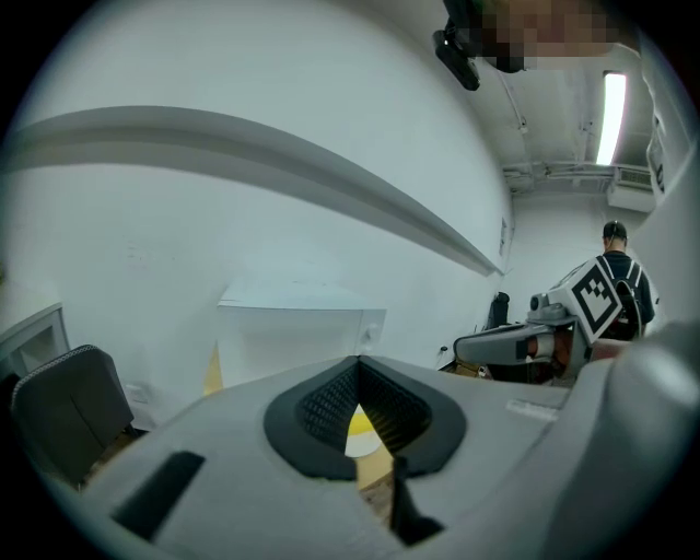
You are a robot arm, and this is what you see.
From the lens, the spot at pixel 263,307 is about 32.3 centimetres away.
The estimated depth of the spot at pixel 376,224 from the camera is 86.9 centimetres.
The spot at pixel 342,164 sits 59.7 centimetres from the camera.
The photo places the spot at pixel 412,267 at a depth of 108.6 centimetres.
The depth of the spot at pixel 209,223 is 47.1 centimetres.
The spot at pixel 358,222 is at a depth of 80.3 centimetres.
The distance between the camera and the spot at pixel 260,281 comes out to 57.7 centimetres.
